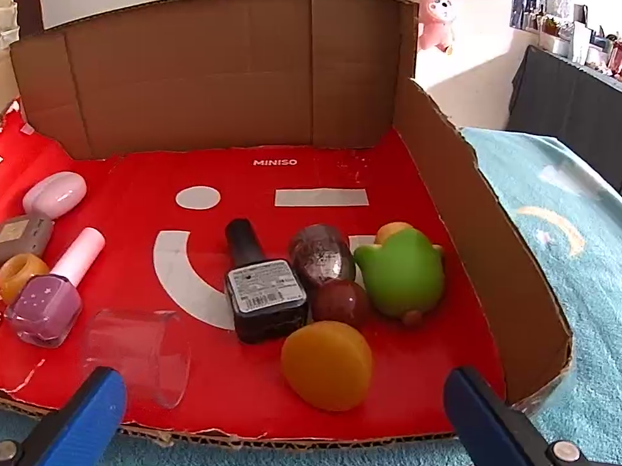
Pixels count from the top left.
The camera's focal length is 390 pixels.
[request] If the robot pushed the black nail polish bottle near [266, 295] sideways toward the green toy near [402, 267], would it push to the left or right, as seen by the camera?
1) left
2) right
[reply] 2)
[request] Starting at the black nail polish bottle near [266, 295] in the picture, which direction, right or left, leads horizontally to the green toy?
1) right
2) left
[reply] 1)
